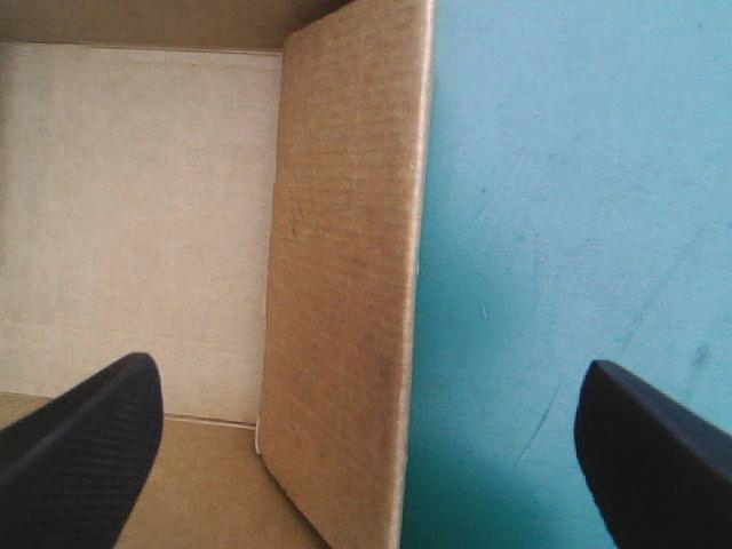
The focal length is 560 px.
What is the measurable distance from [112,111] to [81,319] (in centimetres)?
10.4

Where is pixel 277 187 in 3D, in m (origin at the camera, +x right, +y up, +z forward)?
(-0.039, 0.027, 0.252)

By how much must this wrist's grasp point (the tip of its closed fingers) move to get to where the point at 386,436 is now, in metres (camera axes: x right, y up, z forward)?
(0.005, -0.020, 0.035)

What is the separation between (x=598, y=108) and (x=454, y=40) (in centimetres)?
7.1

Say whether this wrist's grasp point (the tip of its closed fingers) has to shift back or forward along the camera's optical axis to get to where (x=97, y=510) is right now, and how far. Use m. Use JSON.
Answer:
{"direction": "back", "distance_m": 0.025}

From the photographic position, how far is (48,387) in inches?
11.23

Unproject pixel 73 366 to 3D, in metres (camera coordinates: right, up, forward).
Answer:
(-0.145, -0.059, 0.283)

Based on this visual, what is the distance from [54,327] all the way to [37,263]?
3.3 centimetres

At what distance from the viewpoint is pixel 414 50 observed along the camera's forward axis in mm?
153

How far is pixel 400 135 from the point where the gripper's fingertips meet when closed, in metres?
0.073

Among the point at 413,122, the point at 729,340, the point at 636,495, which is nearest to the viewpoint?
the point at 636,495

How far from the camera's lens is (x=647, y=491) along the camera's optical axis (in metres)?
0.096

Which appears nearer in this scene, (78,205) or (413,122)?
(413,122)

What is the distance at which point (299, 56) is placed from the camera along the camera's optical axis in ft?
0.764

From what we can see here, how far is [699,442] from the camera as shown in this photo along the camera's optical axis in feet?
0.286

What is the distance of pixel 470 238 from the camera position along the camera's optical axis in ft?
0.850

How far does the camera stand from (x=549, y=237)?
255 mm

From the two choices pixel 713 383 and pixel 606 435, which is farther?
pixel 713 383

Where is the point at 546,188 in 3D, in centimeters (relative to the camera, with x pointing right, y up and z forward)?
(8.1, 2.7, 25.5)

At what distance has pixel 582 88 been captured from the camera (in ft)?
0.829

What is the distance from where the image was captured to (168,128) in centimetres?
27.6

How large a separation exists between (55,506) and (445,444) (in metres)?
0.203

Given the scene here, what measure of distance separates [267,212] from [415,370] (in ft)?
0.336

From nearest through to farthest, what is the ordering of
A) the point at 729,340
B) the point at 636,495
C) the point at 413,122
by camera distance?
the point at 636,495 < the point at 413,122 < the point at 729,340

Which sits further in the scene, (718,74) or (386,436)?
(718,74)

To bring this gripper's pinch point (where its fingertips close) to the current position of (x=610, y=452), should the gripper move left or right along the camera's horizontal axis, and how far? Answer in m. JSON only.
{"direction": "right", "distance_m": 0.045}
